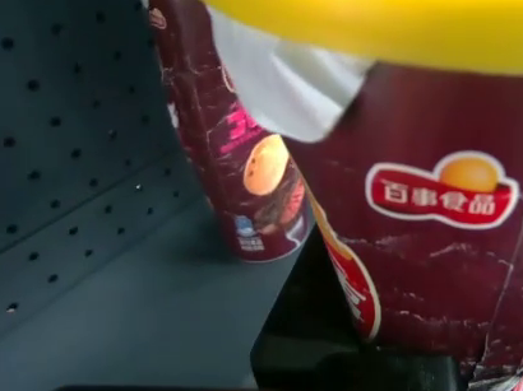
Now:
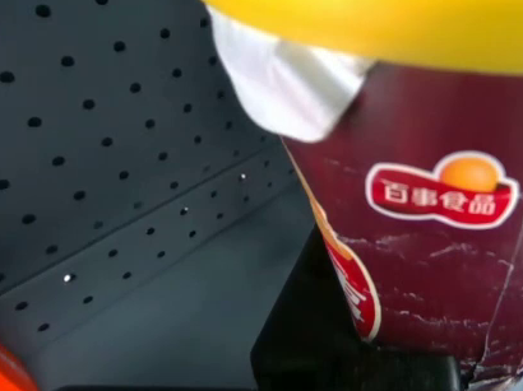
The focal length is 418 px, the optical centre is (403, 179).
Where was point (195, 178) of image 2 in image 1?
[81, 195]
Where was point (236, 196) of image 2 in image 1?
[138, 209]
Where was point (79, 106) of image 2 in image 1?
out of view
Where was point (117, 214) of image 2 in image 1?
out of view
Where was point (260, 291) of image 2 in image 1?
[168, 306]
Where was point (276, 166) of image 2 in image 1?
[178, 174]
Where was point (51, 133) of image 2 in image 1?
out of view
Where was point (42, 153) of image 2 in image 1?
out of view
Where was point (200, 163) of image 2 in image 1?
[84, 178]
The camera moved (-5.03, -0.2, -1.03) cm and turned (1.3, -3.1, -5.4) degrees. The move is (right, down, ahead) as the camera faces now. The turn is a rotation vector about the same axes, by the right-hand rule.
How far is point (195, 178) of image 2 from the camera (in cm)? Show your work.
Same point in image 1: (81, 195)
Lens distortion: small
Without the rotation = (81, 195) rotated by (-1.3, 3.1, 5.4) degrees = (115, 176)
Parallax in x = 115 - 195 = -80 px
Pixels from centre = 115 - 403 = -288 px
Depth = (focal length * move right - pixels from centre * move ahead) / parallax = (418 * (-5.03) - (-288) * (-1.03)) / (-80) = (-2102.54 - 296.64) / (-80) = -2399.18 / (-80) = 30.0 cm
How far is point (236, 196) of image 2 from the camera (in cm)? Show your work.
Same point in image 1: (138, 209)
Lens distortion: small
Without the rotation = (138, 209) rotated by (-1.3, 3.1, 5.4) degrees = (166, 194)
Parallax in x = 166 - 236 = -70 px
Pixels from centre = 166 - 403 = -237 px
Depth = (focal length * move right - pixels from centre * move ahead) / parallax = (418 * (-5.03) - (-237) * (-1.03)) / (-70) = (-2102.54 - 244.11) / (-70) = -2346.65 / (-70) = 33.5 cm
